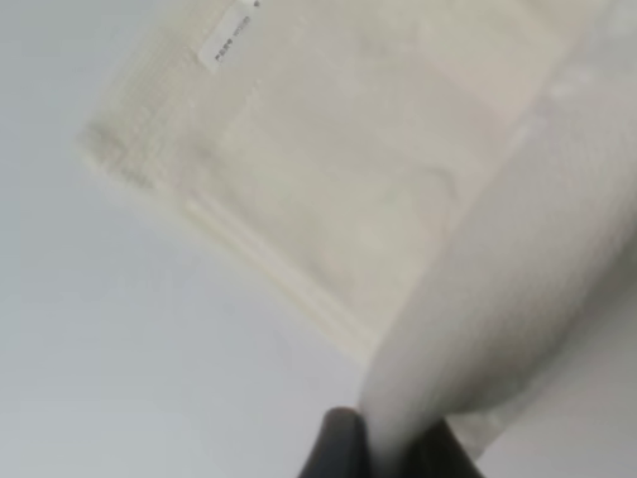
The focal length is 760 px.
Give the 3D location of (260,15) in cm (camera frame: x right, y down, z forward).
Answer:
(-1.7, -6.6, 23.0)

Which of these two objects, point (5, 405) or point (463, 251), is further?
point (5, 405)

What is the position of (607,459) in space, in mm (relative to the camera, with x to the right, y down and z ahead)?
(79, 60, 207)

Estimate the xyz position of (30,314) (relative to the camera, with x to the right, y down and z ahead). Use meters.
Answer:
(-0.089, 0.024, 0.245)

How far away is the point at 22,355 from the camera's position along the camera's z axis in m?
0.245

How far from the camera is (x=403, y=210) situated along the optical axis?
220mm

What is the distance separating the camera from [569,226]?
0.203 metres

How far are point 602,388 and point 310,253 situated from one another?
0.090 meters

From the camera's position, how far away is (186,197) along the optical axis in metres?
0.234

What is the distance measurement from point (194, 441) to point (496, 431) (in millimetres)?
90

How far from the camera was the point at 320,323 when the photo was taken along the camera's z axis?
22.4cm

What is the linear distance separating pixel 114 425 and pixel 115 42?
117 millimetres

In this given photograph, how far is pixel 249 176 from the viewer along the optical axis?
230 mm

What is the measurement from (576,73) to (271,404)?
0.420 feet

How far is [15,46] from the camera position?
246mm

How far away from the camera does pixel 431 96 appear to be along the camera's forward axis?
21.8 cm

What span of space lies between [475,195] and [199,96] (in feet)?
0.288

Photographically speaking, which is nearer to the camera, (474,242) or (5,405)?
(474,242)

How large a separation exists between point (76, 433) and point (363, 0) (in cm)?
15.7

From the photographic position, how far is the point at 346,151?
0.733 ft
